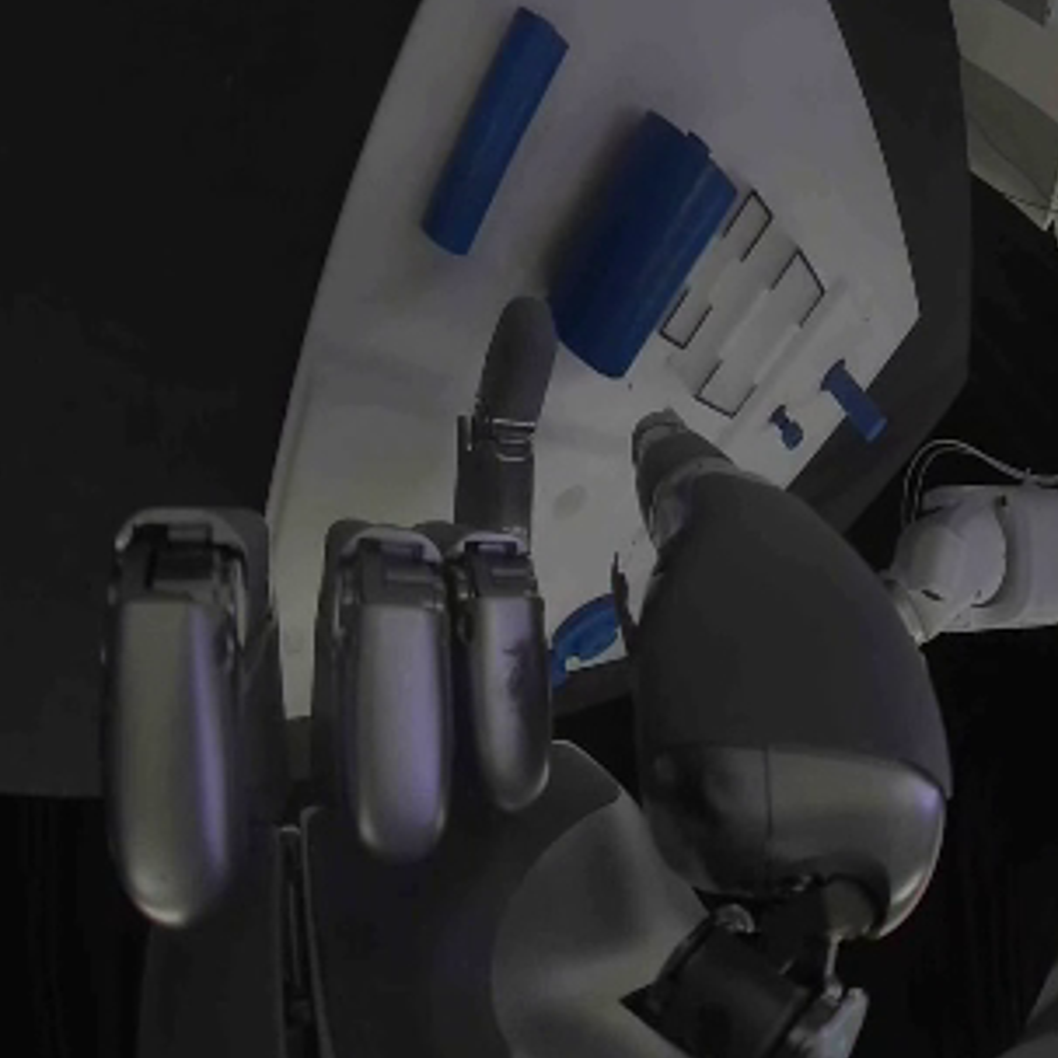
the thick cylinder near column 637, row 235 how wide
3 centimeters
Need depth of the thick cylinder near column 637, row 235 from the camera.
12 centimeters
